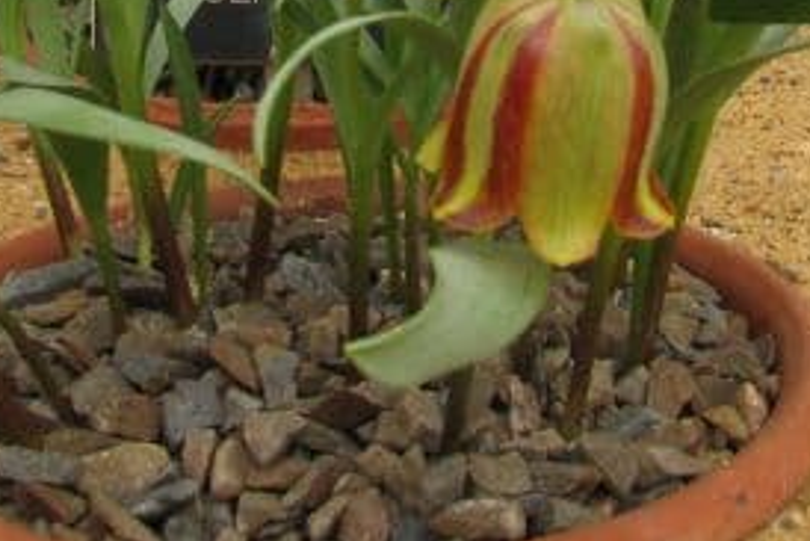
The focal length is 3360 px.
**Question:** distance camera the green strap-like leaf near 459,314
In millimetres, please. Format: JSON
**Answer:** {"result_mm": 578}

**Question:** depth of the drooping flower bud near 557,119
In millimetres, please. Format: JSON
**Answer:** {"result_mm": 565}

